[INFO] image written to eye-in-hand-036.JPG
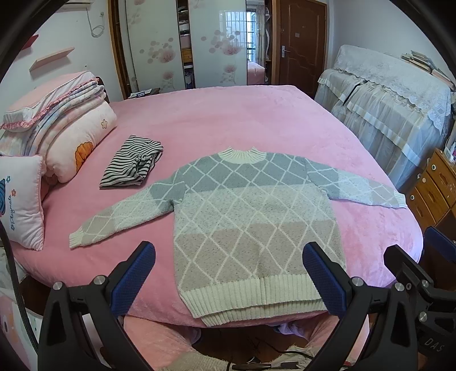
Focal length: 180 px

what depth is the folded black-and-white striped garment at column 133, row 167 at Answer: ~52.7 cm.
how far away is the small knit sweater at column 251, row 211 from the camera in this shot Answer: ~44.9 cm.
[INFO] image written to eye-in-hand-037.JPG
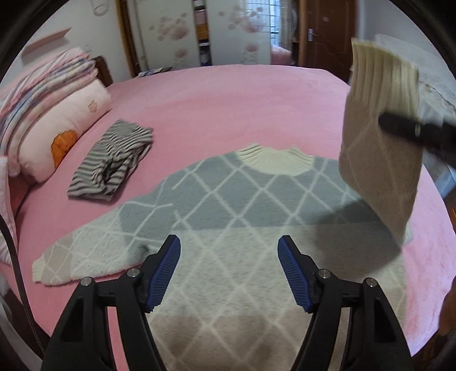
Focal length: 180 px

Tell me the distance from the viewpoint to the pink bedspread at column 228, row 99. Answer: ~59.5 cm.
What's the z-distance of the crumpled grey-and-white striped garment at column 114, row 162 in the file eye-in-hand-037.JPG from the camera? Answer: ~32.7 cm.
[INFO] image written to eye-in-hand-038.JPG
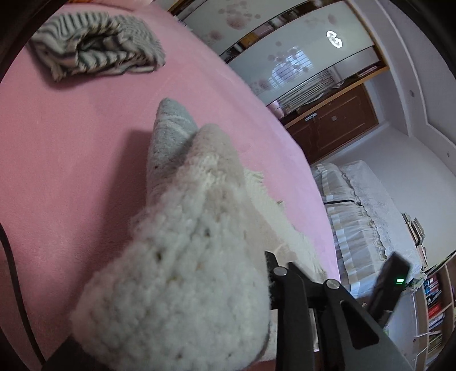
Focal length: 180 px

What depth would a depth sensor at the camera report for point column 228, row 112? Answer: ~37.1 cm.
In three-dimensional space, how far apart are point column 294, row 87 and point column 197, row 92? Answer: ~184.3 cm.
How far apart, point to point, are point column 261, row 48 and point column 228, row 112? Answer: ~173.4 cm.
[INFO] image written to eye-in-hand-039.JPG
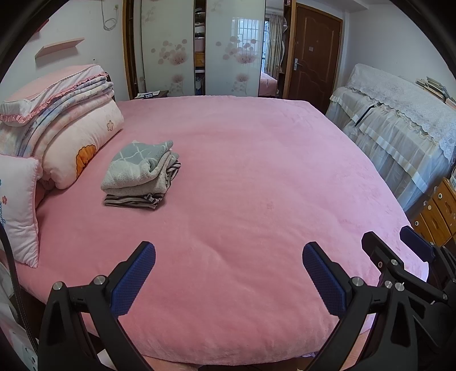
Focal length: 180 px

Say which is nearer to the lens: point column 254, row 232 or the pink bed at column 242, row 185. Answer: Point column 254, row 232.
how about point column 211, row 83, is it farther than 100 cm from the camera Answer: Yes.
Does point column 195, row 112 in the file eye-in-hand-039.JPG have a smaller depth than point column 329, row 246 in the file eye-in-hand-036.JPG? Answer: No.
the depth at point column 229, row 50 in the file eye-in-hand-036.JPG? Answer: ~162.2 cm.
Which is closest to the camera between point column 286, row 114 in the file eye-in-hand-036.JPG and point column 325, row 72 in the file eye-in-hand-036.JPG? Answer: Point column 286, row 114 in the file eye-in-hand-036.JPG.
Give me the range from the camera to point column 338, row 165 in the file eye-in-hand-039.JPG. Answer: ~67.1 cm.
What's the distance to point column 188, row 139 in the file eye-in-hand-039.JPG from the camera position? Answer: ~78.8 cm.
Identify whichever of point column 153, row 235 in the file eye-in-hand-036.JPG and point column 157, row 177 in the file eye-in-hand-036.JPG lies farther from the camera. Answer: Point column 157, row 177 in the file eye-in-hand-036.JPG.
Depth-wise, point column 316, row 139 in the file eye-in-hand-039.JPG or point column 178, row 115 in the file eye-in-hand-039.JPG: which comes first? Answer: Point column 316, row 139 in the file eye-in-hand-039.JPG.
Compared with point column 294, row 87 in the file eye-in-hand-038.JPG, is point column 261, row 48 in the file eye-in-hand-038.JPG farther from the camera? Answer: No.
